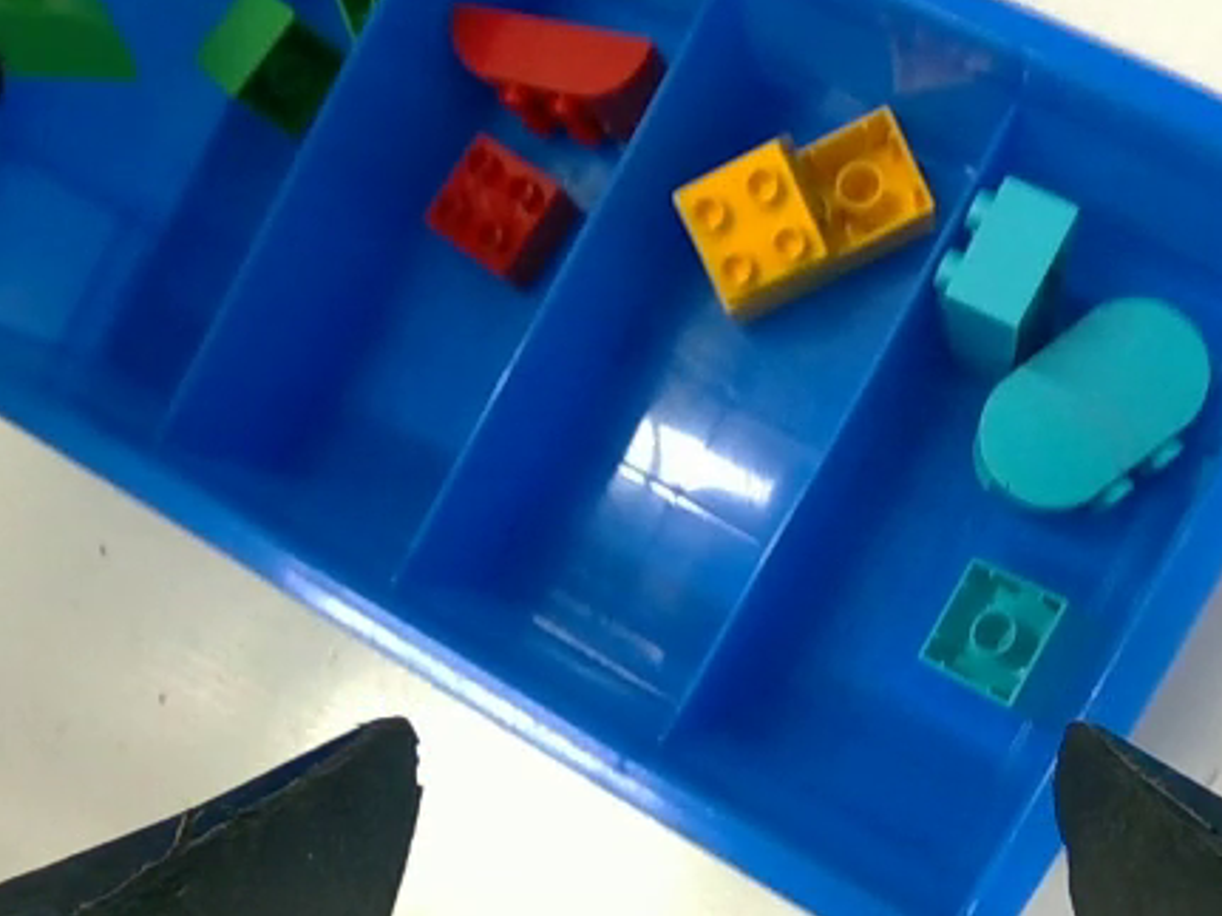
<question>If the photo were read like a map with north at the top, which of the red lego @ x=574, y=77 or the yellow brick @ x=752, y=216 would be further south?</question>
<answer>The yellow brick</answer>
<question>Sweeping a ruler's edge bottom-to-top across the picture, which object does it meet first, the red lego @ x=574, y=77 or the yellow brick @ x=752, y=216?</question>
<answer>The yellow brick</answer>
